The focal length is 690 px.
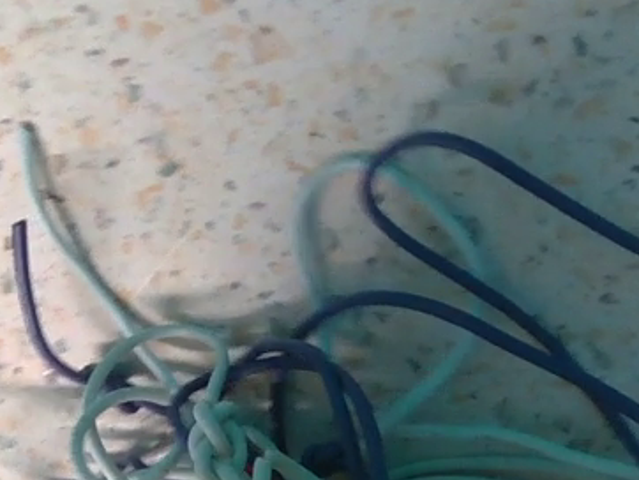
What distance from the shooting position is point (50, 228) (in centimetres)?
11.0

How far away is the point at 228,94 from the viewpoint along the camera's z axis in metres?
0.097

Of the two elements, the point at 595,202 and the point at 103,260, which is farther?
the point at 103,260

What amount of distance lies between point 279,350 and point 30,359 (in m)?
0.046

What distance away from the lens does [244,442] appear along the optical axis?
97mm

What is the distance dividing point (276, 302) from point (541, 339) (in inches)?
1.47

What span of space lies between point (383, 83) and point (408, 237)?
0.020m

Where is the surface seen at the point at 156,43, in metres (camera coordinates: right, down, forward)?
(-0.022, -0.027, 0.099)

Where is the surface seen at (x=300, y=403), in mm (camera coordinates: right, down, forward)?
(-3, 25, 102)

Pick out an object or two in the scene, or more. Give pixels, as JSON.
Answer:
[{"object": "cables", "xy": [299, 461]}]

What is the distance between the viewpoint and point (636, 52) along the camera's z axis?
8.1cm

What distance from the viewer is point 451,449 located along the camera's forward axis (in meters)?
0.097

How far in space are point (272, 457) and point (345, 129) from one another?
4.4 centimetres

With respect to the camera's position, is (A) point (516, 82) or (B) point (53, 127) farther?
(B) point (53, 127)

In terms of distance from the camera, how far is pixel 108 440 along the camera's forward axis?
114mm

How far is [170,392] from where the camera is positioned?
0.355ft

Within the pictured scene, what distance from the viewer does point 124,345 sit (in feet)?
0.357
